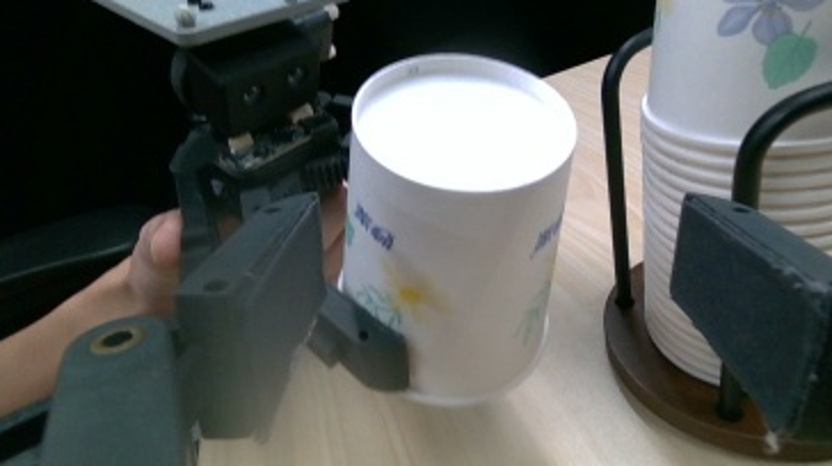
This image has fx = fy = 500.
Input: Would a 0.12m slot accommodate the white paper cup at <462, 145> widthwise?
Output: yep
